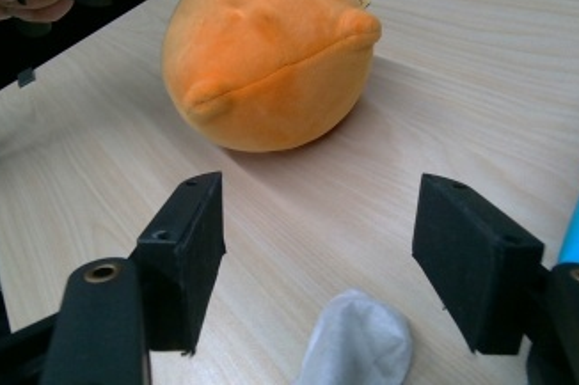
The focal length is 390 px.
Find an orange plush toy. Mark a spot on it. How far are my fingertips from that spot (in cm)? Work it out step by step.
Where the fingertips would meet: pixel (312, 194), depth ~ 11.2 cm
Orange plush toy: pixel (272, 34), depth ~ 19.1 cm
Ahead = object depth - fingertip depth = 19.1 - 11.2 = 7.9 cm
Right of the fingertips ~ -1.3 cm
Down from the fingertips ~ -7.4 cm
Total distance = sqrt(ahead**2 + right**2 + down**2) = sqrt(7.9**2 + (-1.3)**2 + (-7.4)**2) = 10.9 cm
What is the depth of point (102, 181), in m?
0.297
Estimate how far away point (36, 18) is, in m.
0.275
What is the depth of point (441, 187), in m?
0.090
